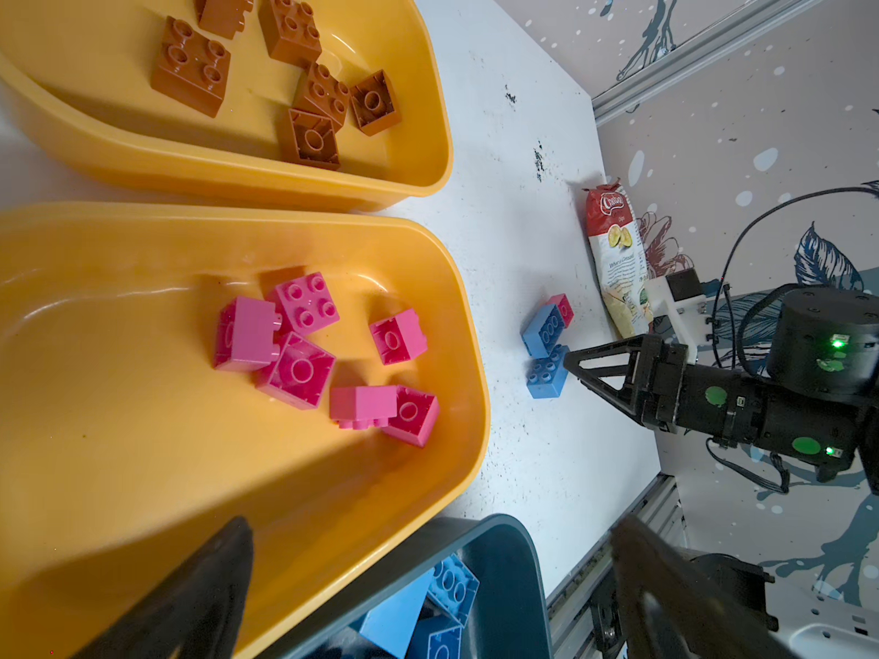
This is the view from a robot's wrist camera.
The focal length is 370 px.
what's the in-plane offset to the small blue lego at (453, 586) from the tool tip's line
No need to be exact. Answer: 0.02 m right / 0.20 m down
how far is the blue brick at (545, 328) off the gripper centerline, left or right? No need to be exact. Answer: 0.13 m right
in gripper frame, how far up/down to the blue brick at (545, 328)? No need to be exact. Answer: 0.11 m down
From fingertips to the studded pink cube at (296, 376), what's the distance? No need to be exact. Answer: 0.14 m
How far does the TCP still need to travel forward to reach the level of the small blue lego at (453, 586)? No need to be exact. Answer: 0.10 m
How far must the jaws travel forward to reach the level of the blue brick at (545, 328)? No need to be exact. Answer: 0.32 m
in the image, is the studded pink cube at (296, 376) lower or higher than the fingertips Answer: higher
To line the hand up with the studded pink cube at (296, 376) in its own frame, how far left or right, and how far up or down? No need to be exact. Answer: 0.08 m left / 0.04 m down
